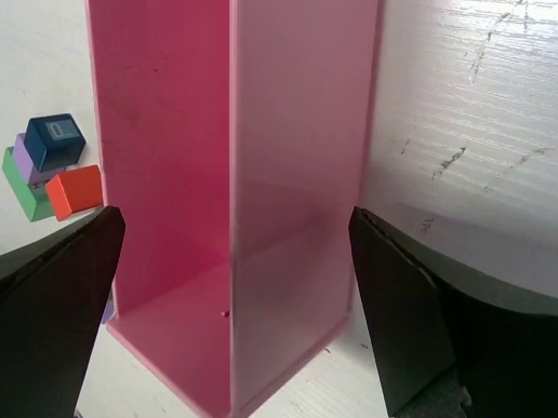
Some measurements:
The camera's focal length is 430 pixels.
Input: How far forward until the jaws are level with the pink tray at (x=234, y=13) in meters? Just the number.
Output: 0.009
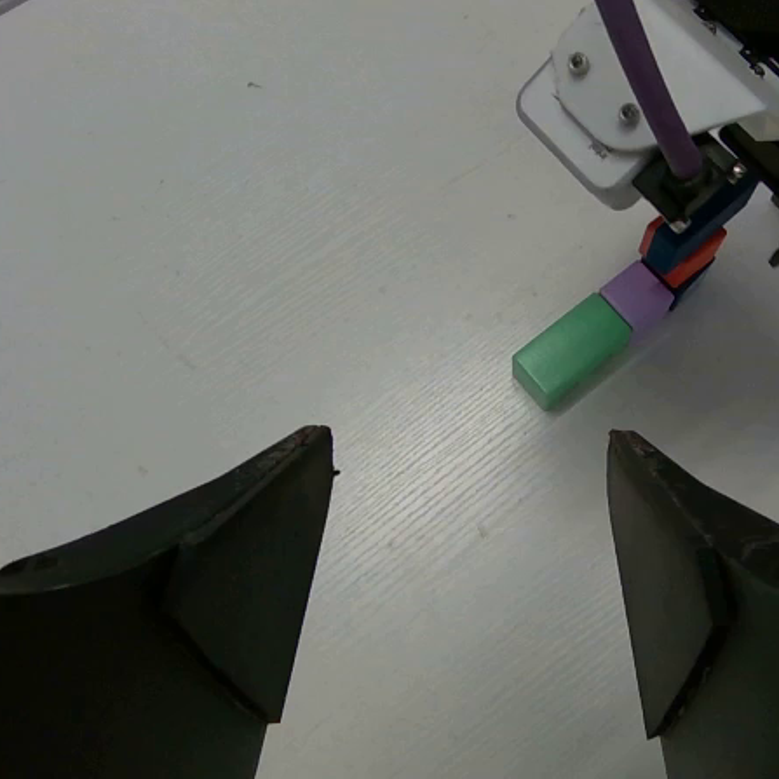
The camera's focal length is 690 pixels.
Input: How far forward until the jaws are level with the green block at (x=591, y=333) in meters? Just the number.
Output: 0.161
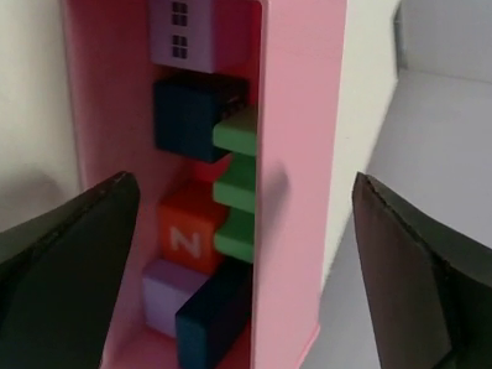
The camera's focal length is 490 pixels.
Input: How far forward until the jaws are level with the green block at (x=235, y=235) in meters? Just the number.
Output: 0.012
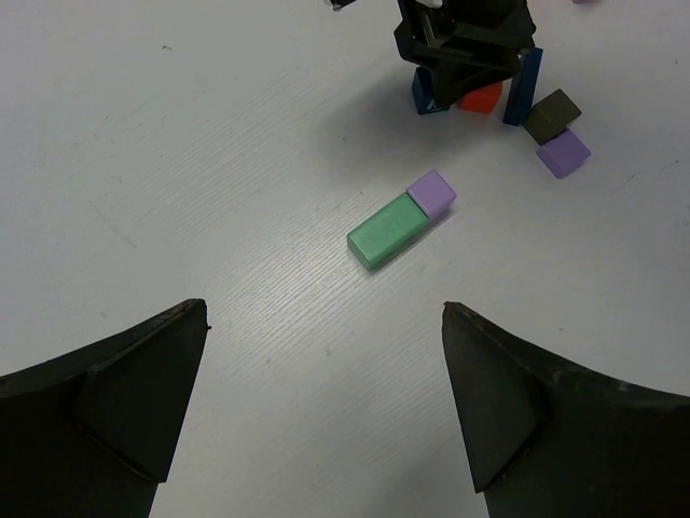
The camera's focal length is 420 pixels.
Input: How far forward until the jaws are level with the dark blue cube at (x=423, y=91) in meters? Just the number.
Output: 0.259
